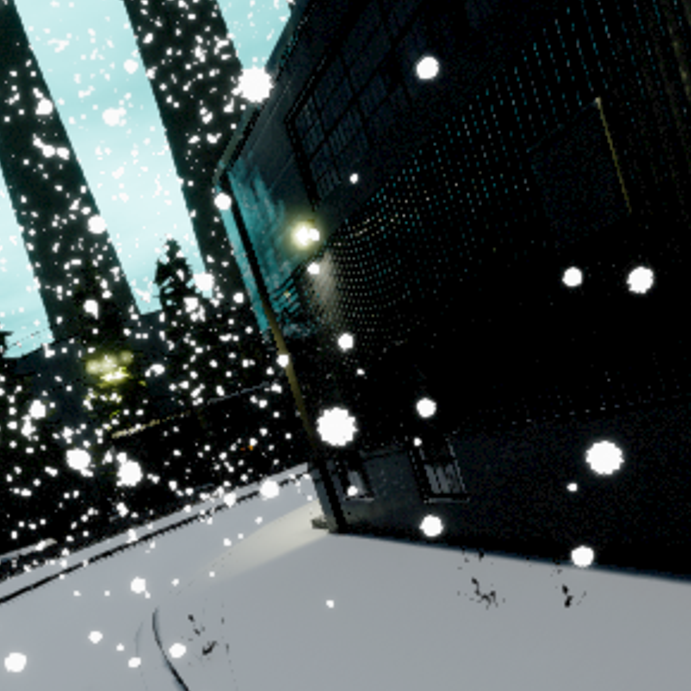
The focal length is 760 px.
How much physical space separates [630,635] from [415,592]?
3.81m

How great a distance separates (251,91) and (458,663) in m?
5.54

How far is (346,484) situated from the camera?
15309 mm

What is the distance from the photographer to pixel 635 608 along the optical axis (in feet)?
22.1

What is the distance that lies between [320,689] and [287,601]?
4209 mm

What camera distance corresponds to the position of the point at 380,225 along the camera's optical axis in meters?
11.0

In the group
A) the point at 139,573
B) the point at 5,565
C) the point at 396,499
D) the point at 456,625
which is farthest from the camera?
the point at 5,565

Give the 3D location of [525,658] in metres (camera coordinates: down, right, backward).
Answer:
(2.79, 1.60, -6.39)

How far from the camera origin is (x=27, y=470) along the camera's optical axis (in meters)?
49.9

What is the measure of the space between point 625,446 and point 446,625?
265 cm

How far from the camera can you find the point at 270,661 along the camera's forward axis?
340 inches

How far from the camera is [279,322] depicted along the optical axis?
628 inches

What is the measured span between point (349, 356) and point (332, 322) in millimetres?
689

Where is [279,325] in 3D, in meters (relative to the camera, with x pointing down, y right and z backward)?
(-0.28, -1.35, -15.99)

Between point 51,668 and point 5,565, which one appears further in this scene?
point 5,565

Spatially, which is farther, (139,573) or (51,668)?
(139,573)

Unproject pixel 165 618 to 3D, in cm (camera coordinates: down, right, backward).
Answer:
(484, -317, -1278)

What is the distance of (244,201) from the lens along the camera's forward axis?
52.0 ft

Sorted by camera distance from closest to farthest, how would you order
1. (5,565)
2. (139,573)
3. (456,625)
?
1. (456,625)
2. (139,573)
3. (5,565)

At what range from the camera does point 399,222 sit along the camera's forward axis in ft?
34.6

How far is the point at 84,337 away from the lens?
49.0m

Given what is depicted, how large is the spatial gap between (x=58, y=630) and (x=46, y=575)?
11.8m
